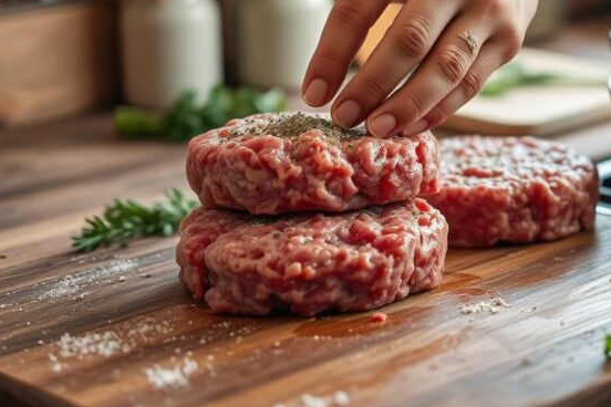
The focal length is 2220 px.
Range to the raw ground beef patty at (312, 258)?

approximately 107.4cm

Estimate depth: the surface at (316, 157).

approximately 109.5cm

distance camera the surface at (354, 119)

approximately 113.4cm

